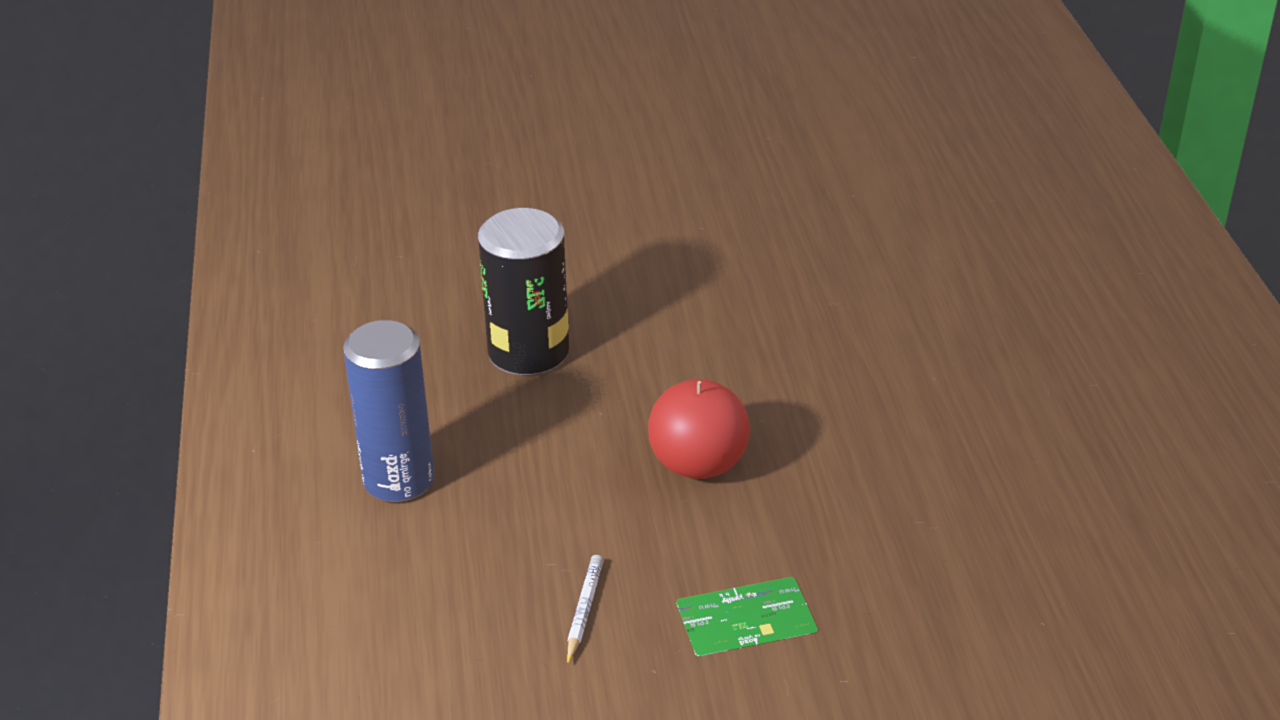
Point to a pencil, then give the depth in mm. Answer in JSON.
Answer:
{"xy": [584, 604], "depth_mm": 1227}

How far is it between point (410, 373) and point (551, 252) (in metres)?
0.17

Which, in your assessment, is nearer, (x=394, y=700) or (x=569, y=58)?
(x=394, y=700)

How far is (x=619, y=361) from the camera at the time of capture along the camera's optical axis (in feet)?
4.75

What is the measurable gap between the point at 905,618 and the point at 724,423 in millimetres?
191

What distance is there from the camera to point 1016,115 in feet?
5.71

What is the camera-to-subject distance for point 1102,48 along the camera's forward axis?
3.62m

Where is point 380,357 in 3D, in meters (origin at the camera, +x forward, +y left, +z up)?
(1.239, 0.179, 0.002)

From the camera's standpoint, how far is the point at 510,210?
1401 millimetres

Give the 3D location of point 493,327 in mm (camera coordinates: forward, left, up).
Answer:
(1413, 115, 26)

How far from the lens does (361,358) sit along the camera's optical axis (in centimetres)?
124.0

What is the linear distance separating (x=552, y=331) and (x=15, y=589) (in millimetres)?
1367

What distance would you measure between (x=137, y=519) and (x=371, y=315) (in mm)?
1219

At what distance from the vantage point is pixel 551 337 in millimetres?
1415

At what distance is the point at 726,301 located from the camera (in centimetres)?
150.9

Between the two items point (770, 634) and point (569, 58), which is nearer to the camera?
point (770, 634)

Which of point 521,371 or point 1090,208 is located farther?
point 1090,208

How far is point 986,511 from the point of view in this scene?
1306 mm
